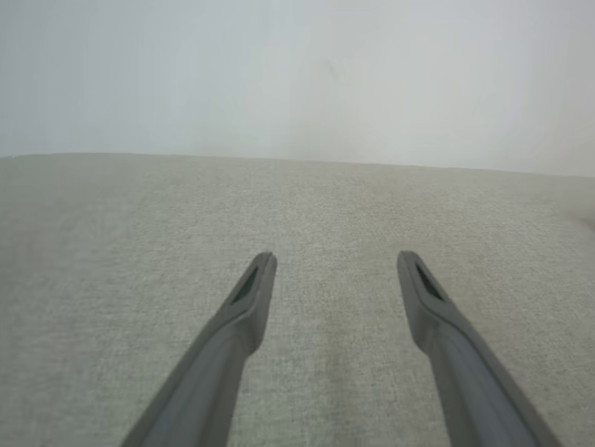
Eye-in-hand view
the spot at <100, 70> observed depth (centimetres) ... 49.6
the spot at <106, 42> distance from viewpoint (centimetres) ... 47.3
more remote of the spot at <142, 189> and the spot at <12, 375> ... spot at <142, 189>
depth to the spot at <572, 310> (centimetres) ... 18.8
